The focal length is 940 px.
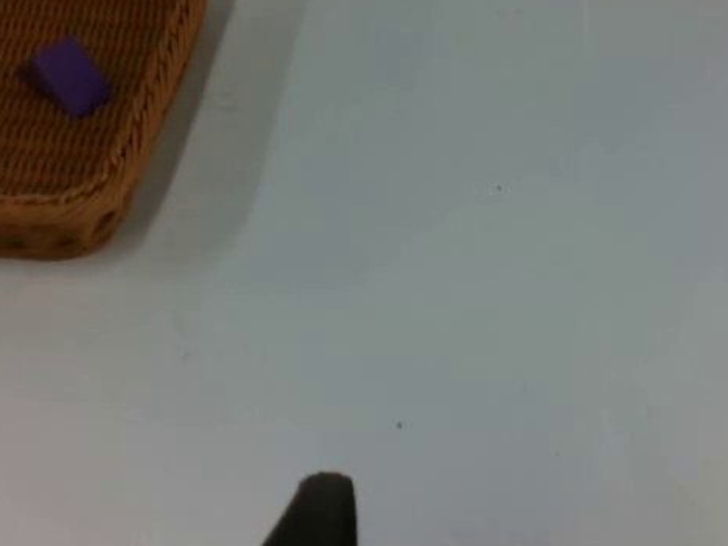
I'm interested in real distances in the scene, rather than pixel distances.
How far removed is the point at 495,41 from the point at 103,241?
29.5 cm

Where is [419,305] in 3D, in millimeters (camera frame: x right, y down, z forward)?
(29, 17, 488)

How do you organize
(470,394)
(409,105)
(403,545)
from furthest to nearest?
(409,105) → (470,394) → (403,545)

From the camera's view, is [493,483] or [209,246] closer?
[493,483]

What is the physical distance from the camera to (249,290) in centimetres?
49.7

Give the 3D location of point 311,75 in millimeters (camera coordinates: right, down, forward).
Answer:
(-34, -128, 617)

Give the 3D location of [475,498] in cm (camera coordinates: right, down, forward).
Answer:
(4.9, 9.9, 41.5)

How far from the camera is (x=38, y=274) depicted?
50.6 cm

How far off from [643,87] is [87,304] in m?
0.364

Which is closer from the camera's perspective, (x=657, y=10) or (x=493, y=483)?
(x=493, y=483)

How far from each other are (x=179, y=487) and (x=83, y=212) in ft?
0.489

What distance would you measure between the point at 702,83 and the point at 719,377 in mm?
234

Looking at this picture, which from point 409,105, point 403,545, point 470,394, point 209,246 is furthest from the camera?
point 409,105

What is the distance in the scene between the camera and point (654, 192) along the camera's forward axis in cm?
54.0

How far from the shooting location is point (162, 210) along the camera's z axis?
537 millimetres

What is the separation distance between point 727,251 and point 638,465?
0.150 meters

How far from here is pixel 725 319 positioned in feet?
1.569

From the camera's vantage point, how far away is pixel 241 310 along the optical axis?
1.600 feet

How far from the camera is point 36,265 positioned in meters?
0.510

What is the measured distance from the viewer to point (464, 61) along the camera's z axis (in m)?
0.626

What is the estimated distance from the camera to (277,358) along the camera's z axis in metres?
0.467

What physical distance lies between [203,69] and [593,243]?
0.279 m

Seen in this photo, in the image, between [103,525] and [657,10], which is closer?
[103,525]
